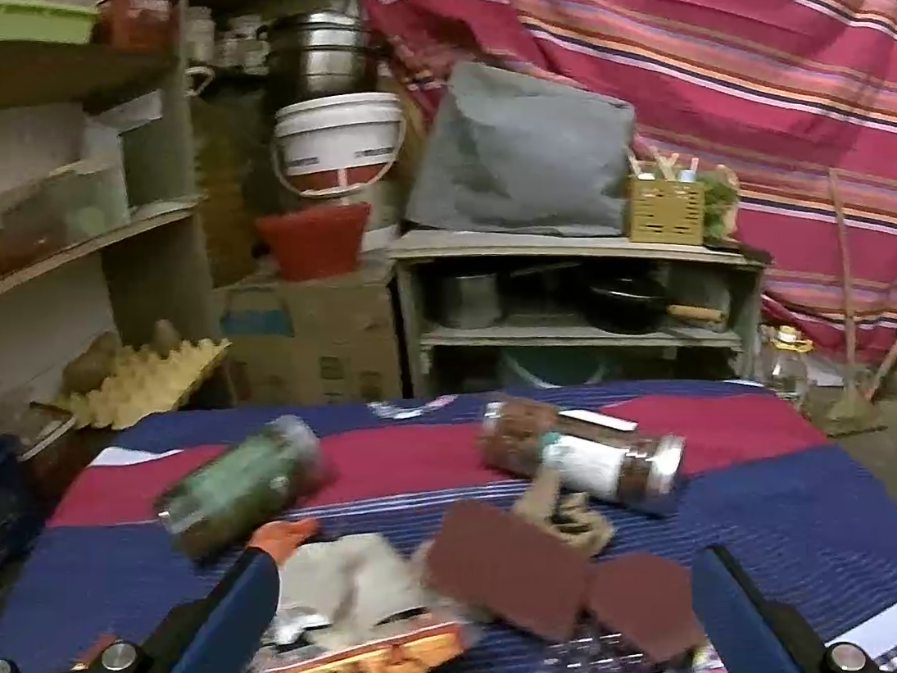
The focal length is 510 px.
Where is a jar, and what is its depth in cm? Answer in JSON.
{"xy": [597, 456], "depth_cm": 32.9}
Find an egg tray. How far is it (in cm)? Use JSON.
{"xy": [142, 386], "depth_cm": 70.2}
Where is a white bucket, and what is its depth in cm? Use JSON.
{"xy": [333, 145], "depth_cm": 95.1}
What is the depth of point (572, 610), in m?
0.24
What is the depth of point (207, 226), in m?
0.83
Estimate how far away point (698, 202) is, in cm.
88.6
